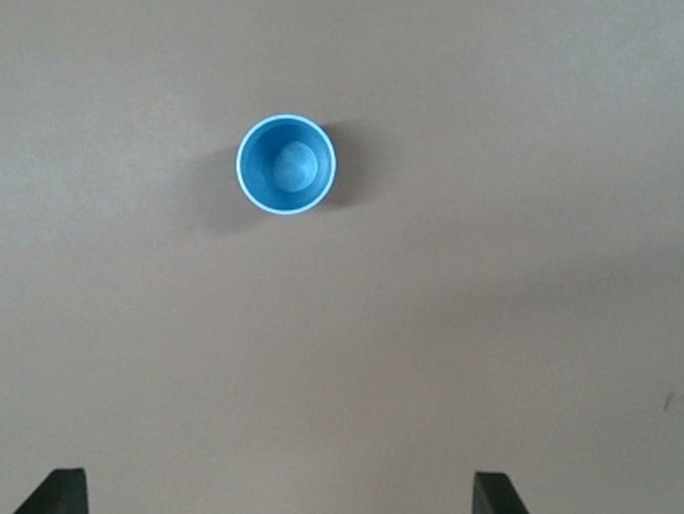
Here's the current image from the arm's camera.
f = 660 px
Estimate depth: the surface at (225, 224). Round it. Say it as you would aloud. Twenty-four inches
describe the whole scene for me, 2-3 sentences The camera looks down on a plain greyish-beige surface with a single round blue cup, open side up, in the upper part of the frame left of center. The cup looks empty and casts soft shadows to both sides. Two dark gripper fingertips poke in at the bottom edge, and there's a small dark mark on the surface near the right edge.
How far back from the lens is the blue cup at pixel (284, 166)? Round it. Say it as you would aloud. Twenty-four inches
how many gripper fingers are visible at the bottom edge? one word Two
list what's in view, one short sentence A blue cup on a plain greyish-beige surface, plus two dark gripper fingertips at the bottom edge.
